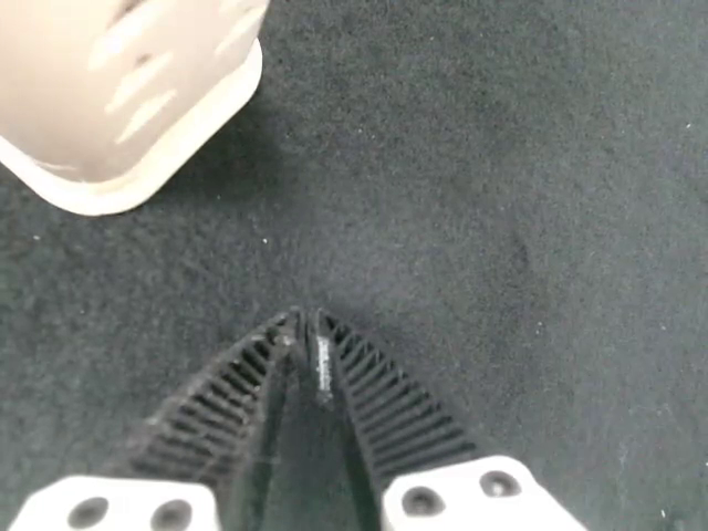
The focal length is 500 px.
Please tell me the depth of pixel x=191, y=87 as seen from the camera.
(A) 0.065 meters
(B) 0.119 meters

B

How far does the camera sit from pixel x=344, y=144?
(A) 0.155 meters
(B) 0.091 meters

A

How far apart, point to point, are pixel x=152, y=128 and pixel x=191, y=87?

0.013 meters

depth of pixel x=354, y=285
(A) 0.095 meters
(B) 0.037 meters
(C) 0.060 meters
(D) 0.151 meters

D

